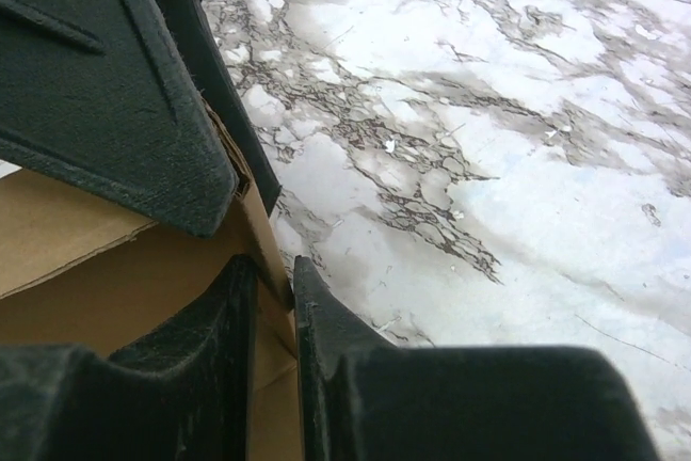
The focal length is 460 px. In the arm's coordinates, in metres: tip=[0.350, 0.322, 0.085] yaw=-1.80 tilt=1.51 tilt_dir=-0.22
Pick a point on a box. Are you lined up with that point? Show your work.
Box: pixel (30, 264)
Spot straight below the gripper: (297, 342)
Gap right in the picture ~ -0.038 m
Gap up in the picture ~ -0.030 m, after correcting for the viewing angle (in raw pixels, the point is above the landing spot)
Picture right, in the arm's axes = (cos(yaw), sin(yaw)) = (cos(-1.80), sin(-1.80)) = (-0.227, -0.974)
Picture up, in the arm's axes = (-sin(yaw), cos(yaw)) = (0.974, -0.227)
Move = gap right * picture right + gap up * picture up = -0.038 * (-0.227, -0.974) + (-0.030) * (0.974, -0.227) = (-0.021, 0.044) m
New position = tip + move = (0.350, 0.322) + (-0.021, 0.044) = (0.329, 0.366) m
Distance to move = sqrt((-0.021)**2 + 0.044**2) = 0.049 m
Lined up (within 0.02 m)? 0.049 >= 0.02, so no
